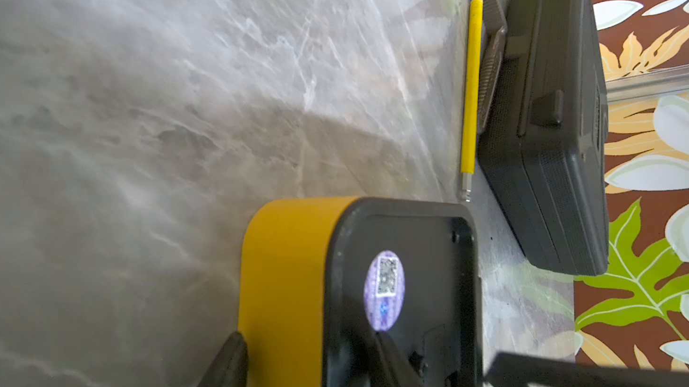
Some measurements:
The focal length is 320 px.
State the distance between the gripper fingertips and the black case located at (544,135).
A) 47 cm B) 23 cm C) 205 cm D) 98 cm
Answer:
B
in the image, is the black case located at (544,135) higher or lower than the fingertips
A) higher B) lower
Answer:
A
